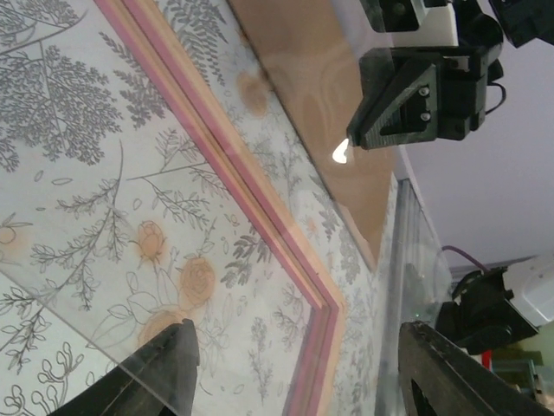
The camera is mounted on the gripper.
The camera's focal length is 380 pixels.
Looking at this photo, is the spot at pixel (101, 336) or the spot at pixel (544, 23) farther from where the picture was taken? The spot at pixel (544, 23) is the more distant one.
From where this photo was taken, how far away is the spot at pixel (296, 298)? Approximately 0.309 metres.
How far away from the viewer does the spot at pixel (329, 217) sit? Depth: 0.398 metres.
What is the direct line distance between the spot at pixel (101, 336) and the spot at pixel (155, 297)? 0.033 metres
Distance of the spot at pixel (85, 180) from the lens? It's roughly 0.180 metres from the lens.
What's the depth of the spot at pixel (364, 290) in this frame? Its depth is about 0.434 metres.
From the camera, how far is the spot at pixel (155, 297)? Approximately 0.197 metres.
